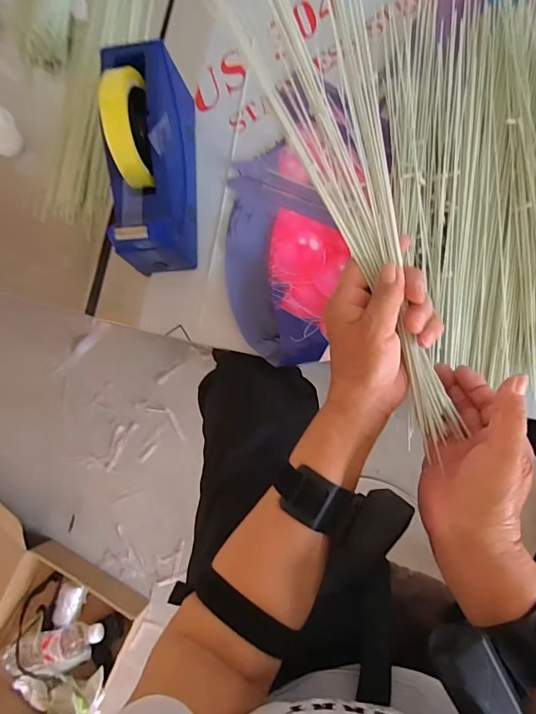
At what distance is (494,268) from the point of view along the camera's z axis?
0.405 m

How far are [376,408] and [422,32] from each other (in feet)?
1.366

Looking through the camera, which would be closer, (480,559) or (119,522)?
(480,559)

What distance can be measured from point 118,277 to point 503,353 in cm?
41.9

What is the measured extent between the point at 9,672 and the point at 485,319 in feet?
3.751

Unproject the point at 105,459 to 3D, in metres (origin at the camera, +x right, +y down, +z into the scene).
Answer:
(-0.365, 0.230, 0.933)

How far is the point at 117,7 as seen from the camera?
50.2 centimetres

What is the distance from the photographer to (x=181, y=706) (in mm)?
232

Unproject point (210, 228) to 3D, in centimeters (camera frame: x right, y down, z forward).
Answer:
(-6.6, -14.7, 47.4)

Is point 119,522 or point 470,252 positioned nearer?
point 470,252

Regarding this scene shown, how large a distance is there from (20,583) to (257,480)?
0.808 m

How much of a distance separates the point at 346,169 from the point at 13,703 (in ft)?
4.071

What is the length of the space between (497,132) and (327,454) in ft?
1.212

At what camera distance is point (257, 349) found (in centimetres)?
44.1

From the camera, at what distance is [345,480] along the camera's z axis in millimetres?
307

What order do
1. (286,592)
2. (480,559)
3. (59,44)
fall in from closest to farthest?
(480,559) < (286,592) < (59,44)

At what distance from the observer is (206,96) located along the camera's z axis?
48.7 centimetres

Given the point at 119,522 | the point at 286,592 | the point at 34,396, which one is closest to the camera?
the point at 286,592

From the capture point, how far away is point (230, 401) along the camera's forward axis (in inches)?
17.40

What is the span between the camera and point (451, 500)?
0.281 meters

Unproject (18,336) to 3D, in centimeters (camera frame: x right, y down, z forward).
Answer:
(-72.1, -5.9, 120.0)

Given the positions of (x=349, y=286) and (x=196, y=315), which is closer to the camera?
(x=349, y=286)

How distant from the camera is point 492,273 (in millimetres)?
405
